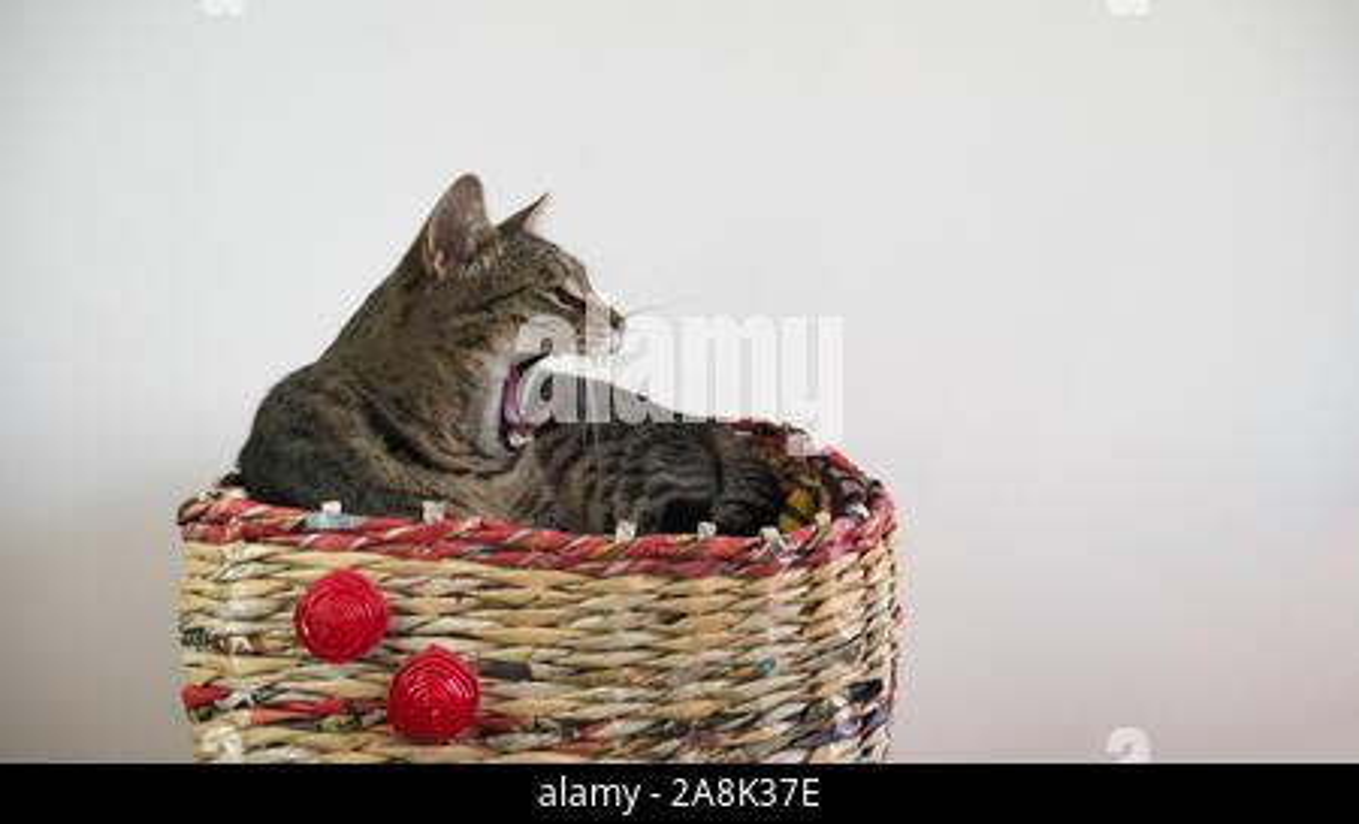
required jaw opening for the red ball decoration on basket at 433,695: 4.3 centimeters
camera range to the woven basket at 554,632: 63.3 centimeters
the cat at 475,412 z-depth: 78.8 centimeters
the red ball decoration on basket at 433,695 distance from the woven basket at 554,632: 6.4 centimeters
